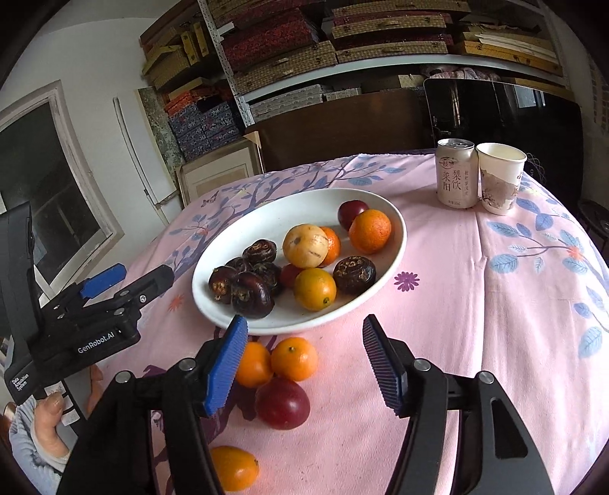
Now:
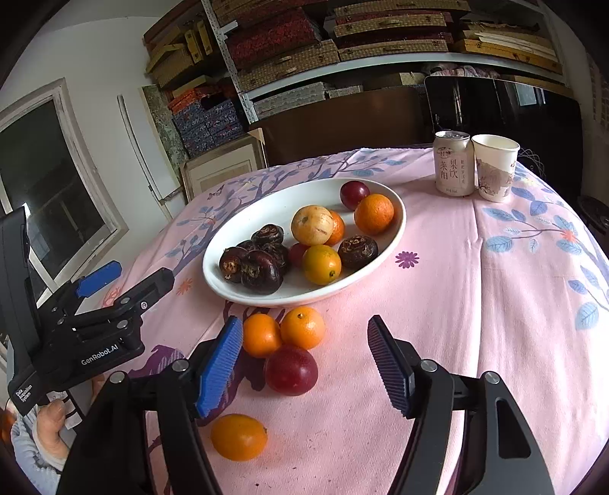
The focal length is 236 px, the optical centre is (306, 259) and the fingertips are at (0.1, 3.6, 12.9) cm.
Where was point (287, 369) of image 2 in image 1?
[278, 403]
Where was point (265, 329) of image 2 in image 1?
[255, 357]
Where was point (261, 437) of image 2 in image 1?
[252, 469]
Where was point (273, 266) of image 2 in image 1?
[264, 290]
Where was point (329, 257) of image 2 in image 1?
[323, 283]
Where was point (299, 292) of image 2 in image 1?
[291, 317]
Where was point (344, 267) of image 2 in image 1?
[339, 291]
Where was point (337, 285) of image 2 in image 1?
[331, 312]
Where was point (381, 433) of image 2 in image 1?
[373, 468]
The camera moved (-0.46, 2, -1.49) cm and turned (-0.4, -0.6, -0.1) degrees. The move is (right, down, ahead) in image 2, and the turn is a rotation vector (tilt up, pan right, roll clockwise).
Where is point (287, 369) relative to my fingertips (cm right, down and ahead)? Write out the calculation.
In image 1: (278, 403)
Lens distortion: too large to triangulate
Estimated depth ~ 14.4 cm
Right of the camera ~ -1.2 cm
Down from the camera ~ 7.3 cm
Offset = (right, down, depth) - fingertips = (-1.2, 7.3, 14.4) - (0.1, 3.6, 12.9) = (-1.3, 3.7, 1.5) cm
Between the fingers? no
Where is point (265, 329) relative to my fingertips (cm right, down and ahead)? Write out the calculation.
In image 1: (255, 357)
Lens distortion: too large to triangulate
Estimated depth ~ 18.2 cm
Right of the camera ~ -3.3 cm
Down from the camera ~ 5.6 cm
Offset = (right, down, depth) - fingertips = (-3.3, 5.6, 18.2) - (0.1, 3.6, 12.9) = (-3.4, 2.0, 5.3) cm
Between the fingers? no
